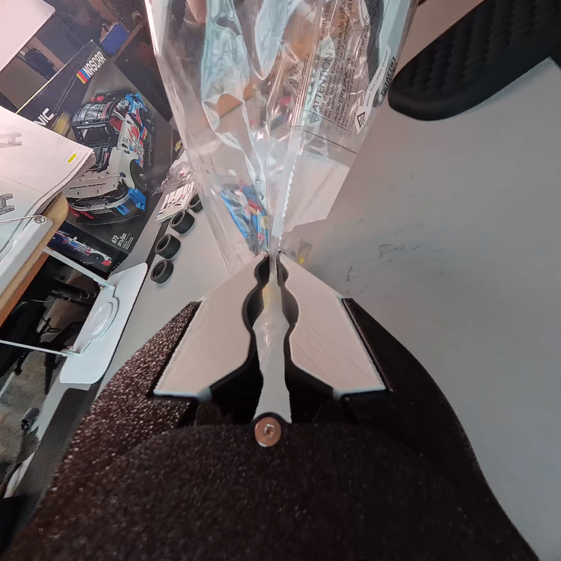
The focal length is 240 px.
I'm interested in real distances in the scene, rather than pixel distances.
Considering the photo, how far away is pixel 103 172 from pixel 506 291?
27.01 inches

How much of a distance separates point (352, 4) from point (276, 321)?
0.223m

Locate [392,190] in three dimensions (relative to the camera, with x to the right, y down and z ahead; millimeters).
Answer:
(117, -94, 246)

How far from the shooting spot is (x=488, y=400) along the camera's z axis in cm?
14.1

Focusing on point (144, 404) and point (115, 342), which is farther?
point (115, 342)

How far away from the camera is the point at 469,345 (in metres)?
0.157

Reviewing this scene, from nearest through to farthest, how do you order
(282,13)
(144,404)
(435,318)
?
(144,404), (282,13), (435,318)

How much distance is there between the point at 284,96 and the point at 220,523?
0.147 meters

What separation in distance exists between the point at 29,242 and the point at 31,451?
33.3 cm

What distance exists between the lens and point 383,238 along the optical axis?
0.744 ft

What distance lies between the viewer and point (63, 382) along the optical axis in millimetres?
422

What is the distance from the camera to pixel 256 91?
115mm

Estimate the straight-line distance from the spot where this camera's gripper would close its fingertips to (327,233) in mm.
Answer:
131

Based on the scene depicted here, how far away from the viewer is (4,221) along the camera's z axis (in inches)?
12.69

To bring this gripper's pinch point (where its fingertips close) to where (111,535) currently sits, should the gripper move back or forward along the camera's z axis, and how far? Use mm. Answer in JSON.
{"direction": "back", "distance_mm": 114}

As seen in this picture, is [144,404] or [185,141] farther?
[185,141]

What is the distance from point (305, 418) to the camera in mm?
189

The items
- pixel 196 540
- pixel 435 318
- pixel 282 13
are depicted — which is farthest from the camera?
pixel 435 318

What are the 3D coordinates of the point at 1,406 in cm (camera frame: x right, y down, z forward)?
(-280.7, 126.5, 236.7)

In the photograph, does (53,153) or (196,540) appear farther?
(53,153)

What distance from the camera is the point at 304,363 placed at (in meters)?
0.071

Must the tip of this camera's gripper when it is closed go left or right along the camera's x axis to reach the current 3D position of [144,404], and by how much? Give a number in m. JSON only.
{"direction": "left", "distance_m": 0.035}

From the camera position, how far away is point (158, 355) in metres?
0.073

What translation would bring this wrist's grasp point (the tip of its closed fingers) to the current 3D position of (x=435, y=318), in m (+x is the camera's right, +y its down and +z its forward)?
(0.115, 0.042, 0.022)

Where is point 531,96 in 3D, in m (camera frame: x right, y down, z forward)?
(0.226, -0.165, 0.212)

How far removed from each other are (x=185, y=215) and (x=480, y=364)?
454mm

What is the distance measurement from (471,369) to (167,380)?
179 mm
